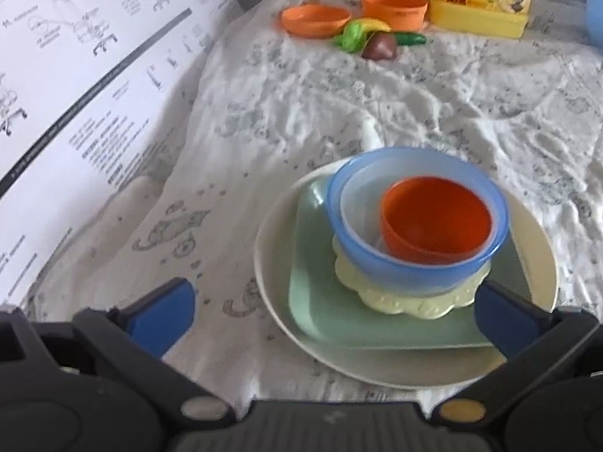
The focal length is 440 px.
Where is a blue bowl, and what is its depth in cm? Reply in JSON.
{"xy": [387, 262], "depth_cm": 21.1}
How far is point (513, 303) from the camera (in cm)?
11.5
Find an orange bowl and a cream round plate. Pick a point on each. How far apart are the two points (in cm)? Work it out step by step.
Orange bowl: at (437, 219), depth ≈ 26.3 cm
Cream round plate: at (534, 246), depth ≈ 26.3 cm
Gap across the image ≈ 7.1 cm
Depth gap = 26.3 - 26.3 = 0.0 cm
Distance = sqrt(gap across the image^2 + depth gap^2) = sqrt(7.1^2 + 0.0^2) = 7.1 cm
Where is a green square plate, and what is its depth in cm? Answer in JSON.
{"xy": [328, 306], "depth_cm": 24.2}
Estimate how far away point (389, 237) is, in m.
0.233
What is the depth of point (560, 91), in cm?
48.2
